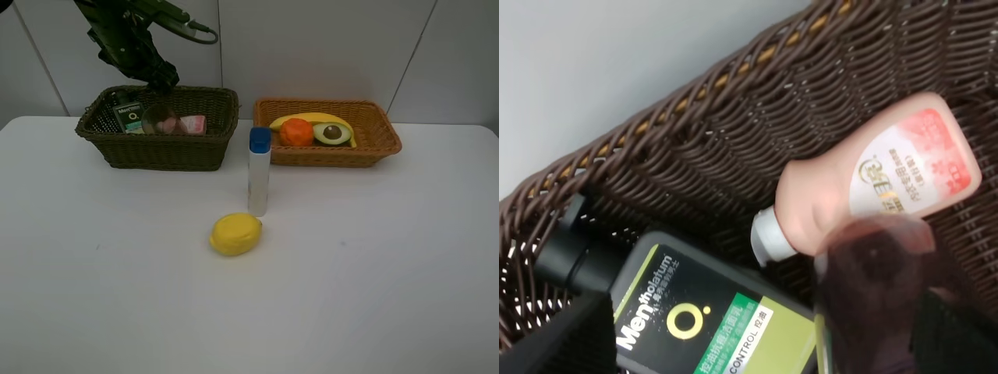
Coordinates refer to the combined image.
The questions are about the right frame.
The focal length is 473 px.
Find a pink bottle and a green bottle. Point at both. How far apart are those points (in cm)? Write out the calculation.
Pink bottle: at (873, 175), depth ~ 22.2 cm
Green bottle: at (694, 328), depth ~ 21.3 cm
Offset across the image ~ 10.7 cm
Depth offset = 22.2 - 21.3 = 0.9 cm
Distance = sqrt(offset across the image**2 + depth offset**2) = sqrt(10.7**2 + 0.9**2) = 10.7 cm
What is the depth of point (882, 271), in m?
0.186
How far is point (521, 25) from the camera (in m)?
0.254
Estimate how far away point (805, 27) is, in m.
0.188
